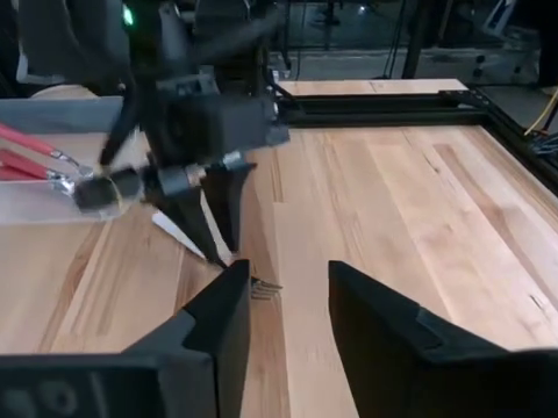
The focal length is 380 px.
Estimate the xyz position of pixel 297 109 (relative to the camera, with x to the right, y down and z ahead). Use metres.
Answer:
(0.026, -0.149, 0.565)

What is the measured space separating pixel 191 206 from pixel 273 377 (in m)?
0.137

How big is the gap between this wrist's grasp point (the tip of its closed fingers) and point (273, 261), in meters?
0.240

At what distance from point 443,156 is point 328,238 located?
23.0 cm

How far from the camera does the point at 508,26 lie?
278.3 centimetres

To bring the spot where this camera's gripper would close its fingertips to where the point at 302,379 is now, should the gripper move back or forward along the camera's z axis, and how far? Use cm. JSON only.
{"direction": "forward", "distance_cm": 15.3}

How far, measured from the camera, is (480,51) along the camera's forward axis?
3.183 meters

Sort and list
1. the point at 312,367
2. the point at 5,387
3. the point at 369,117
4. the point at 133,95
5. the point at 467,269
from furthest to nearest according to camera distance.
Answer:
the point at 369,117, the point at 467,269, the point at 312,367, the point at 133,95, the point at 5,387

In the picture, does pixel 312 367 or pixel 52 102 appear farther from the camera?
pixel 52 102

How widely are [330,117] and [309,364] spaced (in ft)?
1.241

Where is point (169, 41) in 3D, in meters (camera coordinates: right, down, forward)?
(-0.073, -0.112, 0.245)

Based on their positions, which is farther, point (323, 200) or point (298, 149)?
point (298, 149)

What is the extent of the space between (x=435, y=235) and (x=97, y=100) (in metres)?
0.451

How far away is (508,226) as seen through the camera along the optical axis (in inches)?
15.54

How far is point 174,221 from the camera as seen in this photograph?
29.4 centimetres

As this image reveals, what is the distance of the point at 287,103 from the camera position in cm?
57.6

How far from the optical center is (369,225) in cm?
39.1

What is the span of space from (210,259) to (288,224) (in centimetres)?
10.8

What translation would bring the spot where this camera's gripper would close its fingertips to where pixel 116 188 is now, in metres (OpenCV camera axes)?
(-0.109, -0.032, 0.128)

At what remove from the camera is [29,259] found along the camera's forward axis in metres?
0.337

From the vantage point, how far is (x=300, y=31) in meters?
3.554

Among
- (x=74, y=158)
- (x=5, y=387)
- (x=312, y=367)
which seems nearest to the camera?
(x=5, y=387)

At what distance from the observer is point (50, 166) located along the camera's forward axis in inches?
17.91

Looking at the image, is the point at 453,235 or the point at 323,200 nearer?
the point at 453,235

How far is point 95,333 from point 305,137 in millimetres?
366

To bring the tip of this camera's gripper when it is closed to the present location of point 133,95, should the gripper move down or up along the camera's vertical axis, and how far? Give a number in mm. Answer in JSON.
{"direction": "up", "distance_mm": 96}

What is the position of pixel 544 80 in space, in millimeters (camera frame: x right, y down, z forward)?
(1895, -920, 2780)
